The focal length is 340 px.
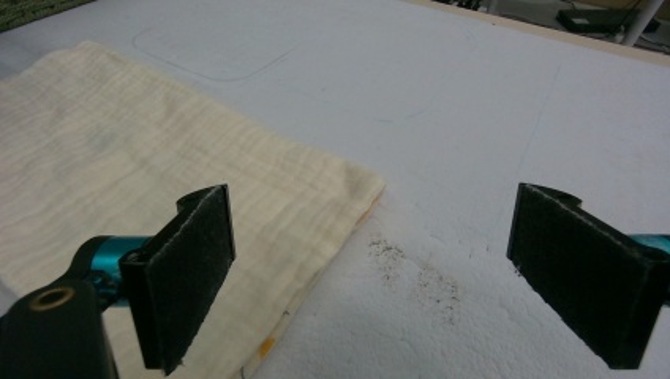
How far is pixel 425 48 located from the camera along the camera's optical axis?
0.998 feet

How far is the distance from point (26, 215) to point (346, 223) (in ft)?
0.564

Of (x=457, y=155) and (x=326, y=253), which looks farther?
(x=457, y=155)

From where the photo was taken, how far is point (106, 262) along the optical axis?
0.071 m

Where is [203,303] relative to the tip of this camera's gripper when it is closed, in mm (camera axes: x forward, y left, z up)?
(-30, 40, -21)

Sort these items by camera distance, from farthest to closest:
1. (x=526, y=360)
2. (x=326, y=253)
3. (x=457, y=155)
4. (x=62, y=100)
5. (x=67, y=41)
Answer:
1. (x=67, y=41)
2. (x=62, y=100)
3. (x=457, y=155)
4. (x=326, y=253)
5. (x=526, y=360)

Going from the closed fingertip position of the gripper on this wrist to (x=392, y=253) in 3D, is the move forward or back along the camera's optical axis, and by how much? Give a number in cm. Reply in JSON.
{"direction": "forward", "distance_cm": 5.6}

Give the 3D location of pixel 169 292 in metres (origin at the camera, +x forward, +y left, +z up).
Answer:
(0.069, 0.033, -0.021)

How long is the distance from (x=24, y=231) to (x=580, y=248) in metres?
0.237

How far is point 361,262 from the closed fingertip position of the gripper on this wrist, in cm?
6.0

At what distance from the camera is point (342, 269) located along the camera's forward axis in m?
0.163

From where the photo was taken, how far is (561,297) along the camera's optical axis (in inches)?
3.05

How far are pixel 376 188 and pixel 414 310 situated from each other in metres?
0.068

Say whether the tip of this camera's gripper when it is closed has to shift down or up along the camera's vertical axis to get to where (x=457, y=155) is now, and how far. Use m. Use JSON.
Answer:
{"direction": "up", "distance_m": 0.027}

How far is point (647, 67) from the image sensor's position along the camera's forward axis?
28.3 centimetres

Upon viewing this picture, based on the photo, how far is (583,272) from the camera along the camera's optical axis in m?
0.071

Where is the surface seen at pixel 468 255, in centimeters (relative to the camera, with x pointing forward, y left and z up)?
(16.7, -6.5, -3.2)

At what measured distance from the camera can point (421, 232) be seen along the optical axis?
0.578 feet

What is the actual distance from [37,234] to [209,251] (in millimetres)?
149

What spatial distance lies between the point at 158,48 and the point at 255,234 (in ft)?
0.761

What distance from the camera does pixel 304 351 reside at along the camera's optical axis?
138 millimetres

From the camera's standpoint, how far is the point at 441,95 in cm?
25.6

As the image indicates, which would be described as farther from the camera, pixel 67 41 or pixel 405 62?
pixel 67 41

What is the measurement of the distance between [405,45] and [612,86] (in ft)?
0.545

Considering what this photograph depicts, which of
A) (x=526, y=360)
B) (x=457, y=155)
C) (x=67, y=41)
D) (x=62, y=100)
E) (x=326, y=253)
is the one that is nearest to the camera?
(x=526, y=360)

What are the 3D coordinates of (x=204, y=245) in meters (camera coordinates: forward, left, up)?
(0.085, 0.032, -0.014)

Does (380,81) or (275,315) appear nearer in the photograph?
(275,315)
